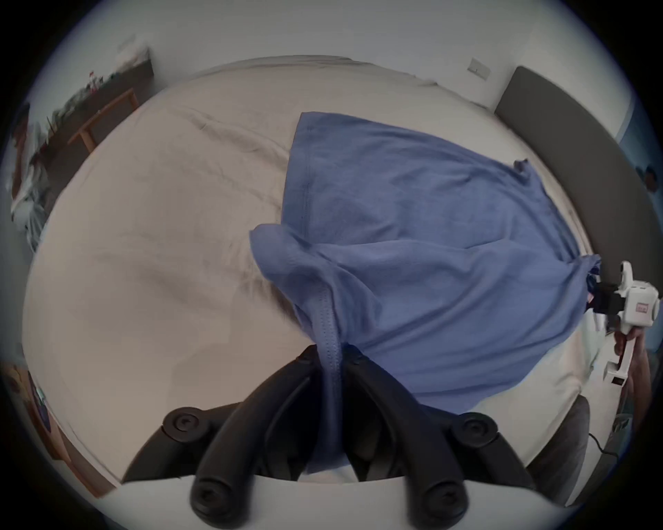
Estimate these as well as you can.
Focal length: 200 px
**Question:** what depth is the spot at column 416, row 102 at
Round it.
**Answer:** 36 cm

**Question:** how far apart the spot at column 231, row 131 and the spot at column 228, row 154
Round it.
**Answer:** 6 cm

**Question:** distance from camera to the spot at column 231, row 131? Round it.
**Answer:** 20 cm

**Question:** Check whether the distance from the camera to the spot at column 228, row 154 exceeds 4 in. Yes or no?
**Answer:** yes

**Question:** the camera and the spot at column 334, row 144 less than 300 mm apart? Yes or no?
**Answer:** yes

